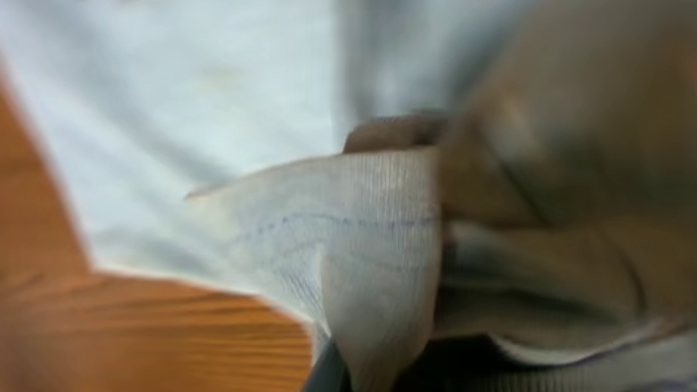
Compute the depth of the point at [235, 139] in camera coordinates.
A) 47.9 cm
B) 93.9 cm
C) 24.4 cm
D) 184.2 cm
C
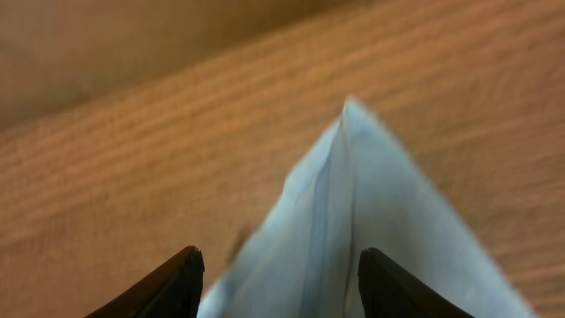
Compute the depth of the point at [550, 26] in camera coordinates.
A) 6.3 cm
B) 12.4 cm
B
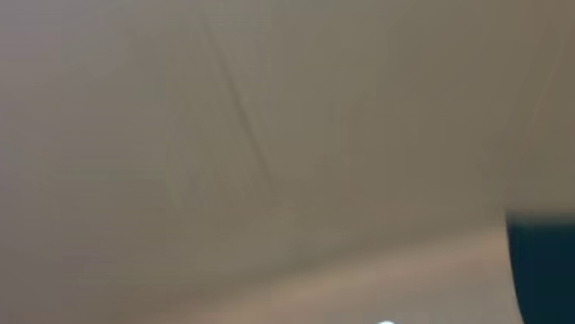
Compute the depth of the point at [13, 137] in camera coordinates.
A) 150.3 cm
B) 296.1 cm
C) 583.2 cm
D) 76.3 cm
D
